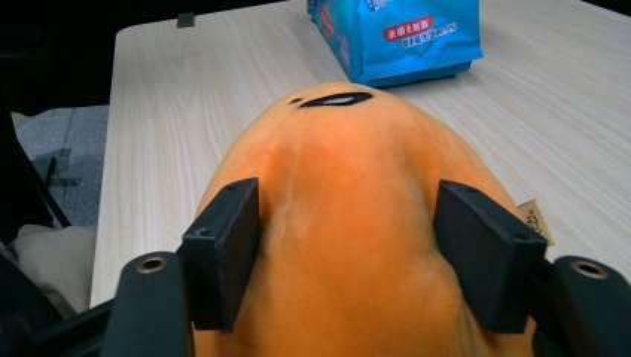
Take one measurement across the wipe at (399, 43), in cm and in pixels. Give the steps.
True size ≈ 14.1 cm
Edges: (329, 43), (479, 43)
Size in pixels = 479 - 329 = 150 px
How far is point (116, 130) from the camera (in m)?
0.27
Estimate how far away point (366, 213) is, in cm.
8.3
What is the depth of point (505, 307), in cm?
6.8
